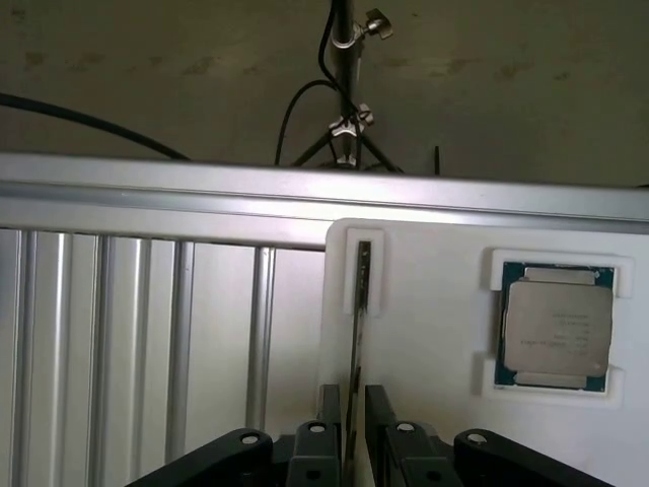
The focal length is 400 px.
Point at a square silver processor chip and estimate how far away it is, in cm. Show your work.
Position in the image: (558, 322)
Edges: (505, 331), (610, 337)
Apparent size = sqrt((610 - 505)^2 + (337 - 331)^2) = 105 px
True size ≈ 4.2 cm
Depth = focal length * true size / apparent size = 400 * 4.2 / 105 = 16.0 cm
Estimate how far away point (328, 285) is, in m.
0.184
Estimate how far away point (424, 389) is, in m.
0.180
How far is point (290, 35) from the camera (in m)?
1.047
